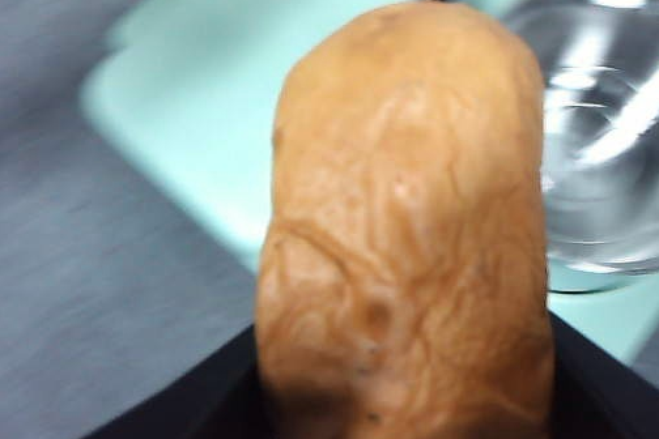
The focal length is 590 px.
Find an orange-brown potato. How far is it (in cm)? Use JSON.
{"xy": [409, 260], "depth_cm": 7.9}
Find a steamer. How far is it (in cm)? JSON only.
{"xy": [642, 128], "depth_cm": 34.0}
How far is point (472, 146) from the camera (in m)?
0.084
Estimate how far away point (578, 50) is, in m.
0.327
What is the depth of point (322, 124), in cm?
8.8
